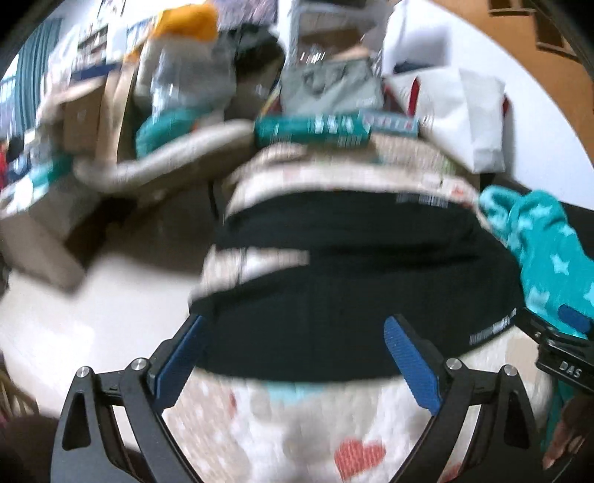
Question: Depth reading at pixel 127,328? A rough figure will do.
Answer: 57 centimeters

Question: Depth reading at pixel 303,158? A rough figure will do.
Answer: 61 centimeters

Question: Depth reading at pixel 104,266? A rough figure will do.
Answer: 76 centimeters

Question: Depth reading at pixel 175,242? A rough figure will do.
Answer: 91 centimeters

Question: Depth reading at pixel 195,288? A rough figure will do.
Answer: 72 centimeters

